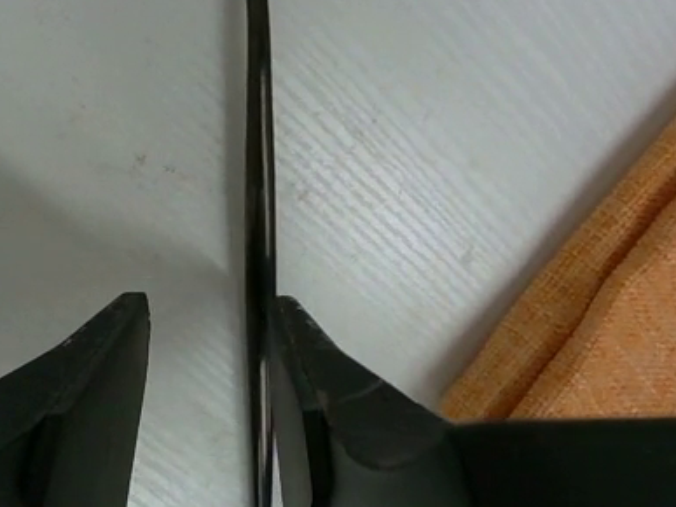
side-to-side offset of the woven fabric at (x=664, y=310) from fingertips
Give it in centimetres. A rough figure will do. right by 12 centimetres
